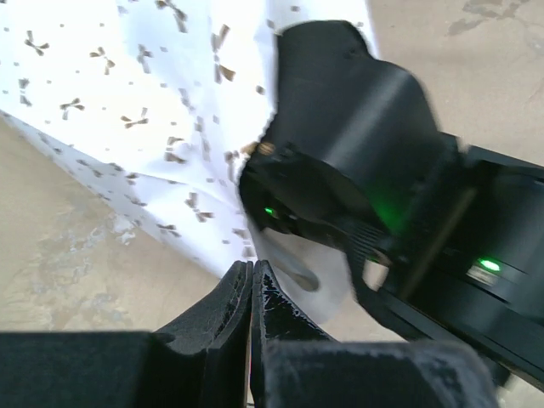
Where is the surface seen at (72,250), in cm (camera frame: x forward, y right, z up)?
(35.5, -19.5, -4.5)

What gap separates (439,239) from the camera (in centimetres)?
14.5

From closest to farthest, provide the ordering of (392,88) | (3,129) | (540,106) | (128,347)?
(128,347)
(392,88)
(540,106)
(3,129)

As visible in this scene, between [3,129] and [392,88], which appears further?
[3,129]

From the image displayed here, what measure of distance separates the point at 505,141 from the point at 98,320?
0.42 metres

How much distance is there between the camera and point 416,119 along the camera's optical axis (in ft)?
0.38

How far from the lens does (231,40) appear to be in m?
0.13

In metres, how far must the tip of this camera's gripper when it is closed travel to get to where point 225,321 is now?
0.06

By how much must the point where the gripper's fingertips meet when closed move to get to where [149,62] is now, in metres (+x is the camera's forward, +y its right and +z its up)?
(0.050, -0.059, 0.102)

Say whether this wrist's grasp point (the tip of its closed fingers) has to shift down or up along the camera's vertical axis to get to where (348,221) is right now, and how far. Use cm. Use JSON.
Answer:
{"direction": "up", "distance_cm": 1.9}

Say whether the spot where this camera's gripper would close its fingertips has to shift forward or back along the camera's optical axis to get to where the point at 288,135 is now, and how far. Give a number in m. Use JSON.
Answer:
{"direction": "back", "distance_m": 0.037}

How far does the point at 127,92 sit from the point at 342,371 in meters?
0.21

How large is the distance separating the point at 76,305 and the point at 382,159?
1.128ft

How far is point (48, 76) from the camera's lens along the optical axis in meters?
0.22

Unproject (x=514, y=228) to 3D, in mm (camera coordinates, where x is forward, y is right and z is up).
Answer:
(126, 84, -8)

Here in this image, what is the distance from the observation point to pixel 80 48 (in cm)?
21.2

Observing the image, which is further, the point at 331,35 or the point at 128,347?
the point at 331,35

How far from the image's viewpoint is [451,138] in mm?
145

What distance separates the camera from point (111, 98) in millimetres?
205

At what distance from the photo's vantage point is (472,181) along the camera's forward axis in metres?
0.15

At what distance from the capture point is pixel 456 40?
0.35 meters

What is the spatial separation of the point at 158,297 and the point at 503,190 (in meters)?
0.30

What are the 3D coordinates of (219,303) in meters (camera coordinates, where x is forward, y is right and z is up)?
(0.096, -0.014, -0.026)

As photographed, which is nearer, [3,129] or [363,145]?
[363,145]

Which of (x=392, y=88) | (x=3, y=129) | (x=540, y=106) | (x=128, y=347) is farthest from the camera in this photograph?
(x=3, y=129)

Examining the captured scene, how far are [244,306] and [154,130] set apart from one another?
13.1cm

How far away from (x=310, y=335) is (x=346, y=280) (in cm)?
26.4
